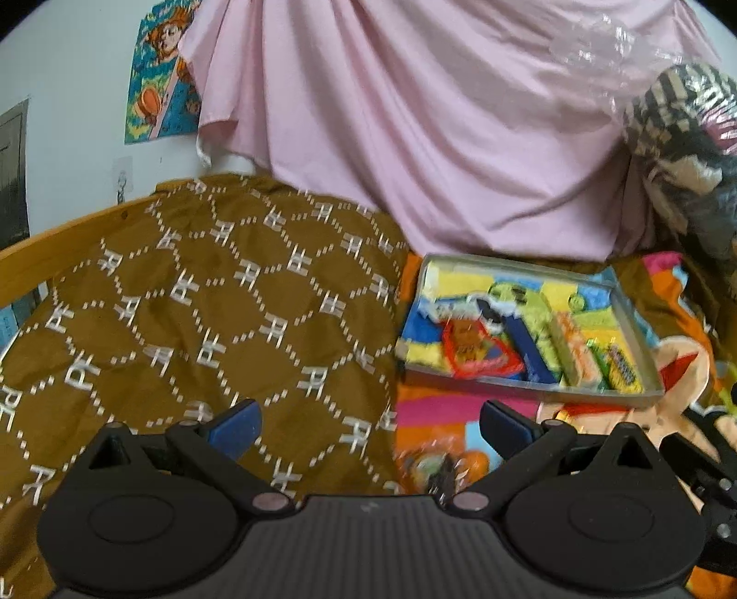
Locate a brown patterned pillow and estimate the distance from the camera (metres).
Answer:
[207, 313], 0.316 metres

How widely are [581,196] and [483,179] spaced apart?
23.7 centimetres

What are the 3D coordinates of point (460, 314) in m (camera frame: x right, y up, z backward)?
(0.124, 0.007, -0.463)

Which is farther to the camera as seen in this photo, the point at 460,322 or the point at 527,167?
the point at 527,167

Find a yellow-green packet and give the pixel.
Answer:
(622,368)

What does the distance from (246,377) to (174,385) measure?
0.073 m

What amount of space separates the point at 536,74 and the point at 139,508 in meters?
0.774

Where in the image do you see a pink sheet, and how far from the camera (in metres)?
(413, 138), 0.529 metres

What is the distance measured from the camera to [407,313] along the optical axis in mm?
465

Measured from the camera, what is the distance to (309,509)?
0.192 feet

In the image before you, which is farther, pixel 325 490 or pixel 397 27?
pixel 397 27

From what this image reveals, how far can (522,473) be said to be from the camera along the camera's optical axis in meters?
0.066

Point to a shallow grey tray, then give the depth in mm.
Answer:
(636,335), 403 mm

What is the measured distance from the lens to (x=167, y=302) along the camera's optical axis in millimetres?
294

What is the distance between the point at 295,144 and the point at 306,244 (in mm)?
226

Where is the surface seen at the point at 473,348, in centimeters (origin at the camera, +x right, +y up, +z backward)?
(12.3, -3.5, -39.7)

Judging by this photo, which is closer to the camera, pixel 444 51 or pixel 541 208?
pixel 444 51

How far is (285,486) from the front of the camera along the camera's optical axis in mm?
246

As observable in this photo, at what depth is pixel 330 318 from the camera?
368mm

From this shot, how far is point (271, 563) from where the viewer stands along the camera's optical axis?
0.142 ft

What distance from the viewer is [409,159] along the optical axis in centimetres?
53.7

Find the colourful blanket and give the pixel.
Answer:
[682,331]

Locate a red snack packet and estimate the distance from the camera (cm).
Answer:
(473,350), 39.5 cm
